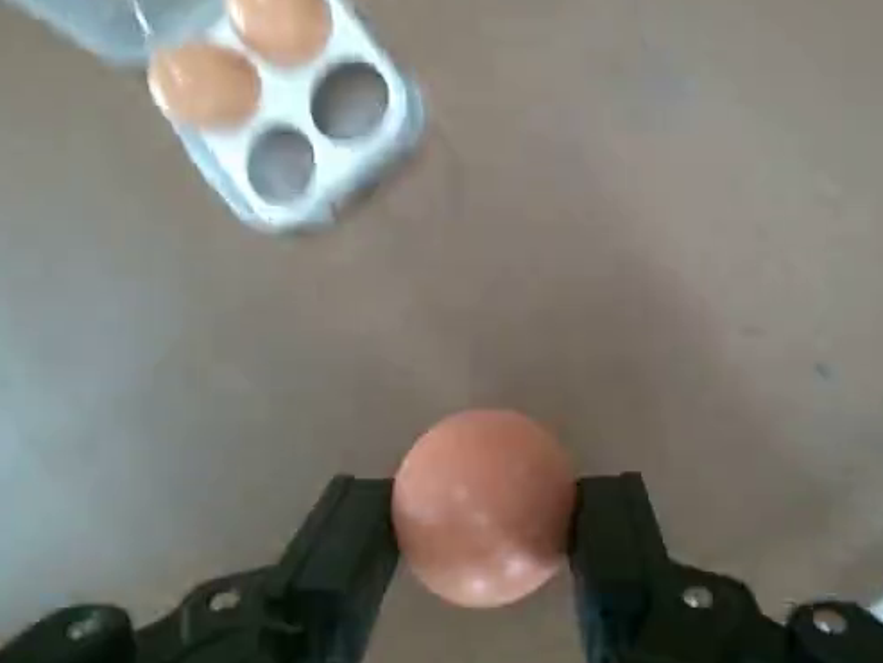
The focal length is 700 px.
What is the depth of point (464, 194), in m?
0.344
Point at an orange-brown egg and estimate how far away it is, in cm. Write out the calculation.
Pixel: (206, 85)
Edges: (205, 43), (205, 128)
Span in the image = 128 - 43 = 85 px
Real span ≈ 3.9 cm
Distance from the camera = focal length × real span / span in the image = 700 × 3.9 / 85 = 32.1 cm
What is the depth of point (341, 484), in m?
0.130
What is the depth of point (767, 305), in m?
0.320
